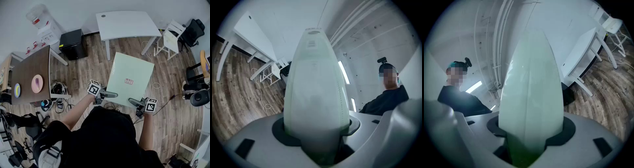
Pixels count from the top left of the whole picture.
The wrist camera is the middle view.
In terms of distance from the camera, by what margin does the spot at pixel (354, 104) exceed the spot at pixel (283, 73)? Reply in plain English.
0.42 meters farther.

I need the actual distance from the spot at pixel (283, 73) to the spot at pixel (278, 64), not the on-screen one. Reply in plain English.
0.46 meters

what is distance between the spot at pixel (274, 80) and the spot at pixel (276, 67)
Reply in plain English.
~0.59 meters

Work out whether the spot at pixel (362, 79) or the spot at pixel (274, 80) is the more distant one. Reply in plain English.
The spot at pixel (362, 79) is the more distant one.

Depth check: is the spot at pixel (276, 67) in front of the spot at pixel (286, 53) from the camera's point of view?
yep

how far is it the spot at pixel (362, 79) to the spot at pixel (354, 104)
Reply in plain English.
I'd say 1.47 meters.

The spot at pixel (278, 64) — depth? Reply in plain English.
The camera is 1.80 meters from the spot at pixel (278, 64).

